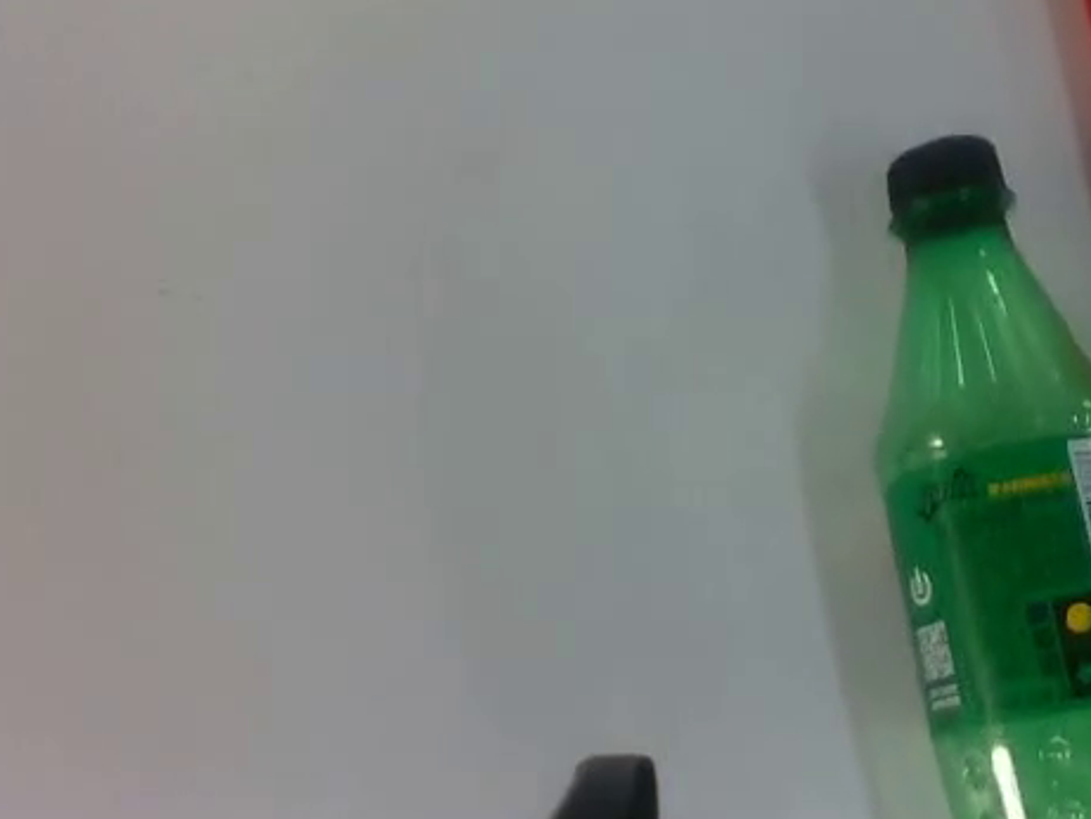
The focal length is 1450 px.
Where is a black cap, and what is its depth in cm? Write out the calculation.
Location: (947, 171)
Edges: (889, 182), (999, 170)
Apparent size = √((999 - 889)² + (182 - 170)²) = 111 px
Real size ≈ 2.7 cm
Distance from the camera = focal length × real size / apparent size = 1450 × 2.7 / 111 = 35.3 cm
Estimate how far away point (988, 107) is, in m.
0.41
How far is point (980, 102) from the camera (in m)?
0.41
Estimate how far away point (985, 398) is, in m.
0.33
